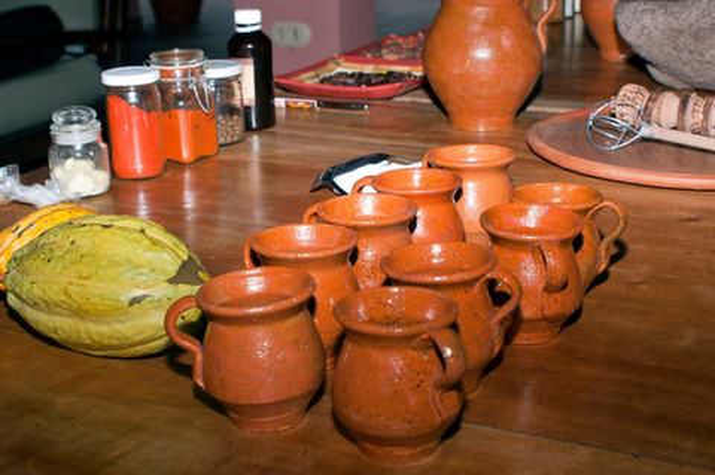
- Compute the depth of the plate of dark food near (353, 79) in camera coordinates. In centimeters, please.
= 227
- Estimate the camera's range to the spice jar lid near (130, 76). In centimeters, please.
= 179
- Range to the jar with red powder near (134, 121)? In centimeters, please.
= 181
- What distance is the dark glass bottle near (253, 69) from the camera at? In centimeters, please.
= 201
